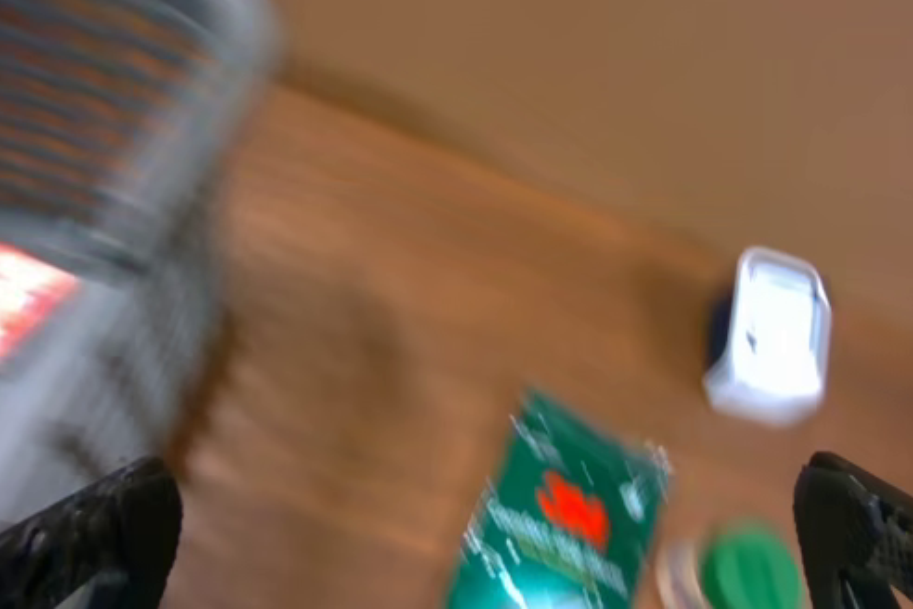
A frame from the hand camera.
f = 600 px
To aim directly at the green packet, the end effector must shift, in its own camera frame, down.
Distance from the claw tips to the lid is estimated at 388 mm.
To bring the jaws onto the basket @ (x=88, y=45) vertically in the wrist view, the gripper should travel 44 mm up.
The forward offset of the green packet from the gripper's fingertips along the gripper's pointing direction is 251 mm.
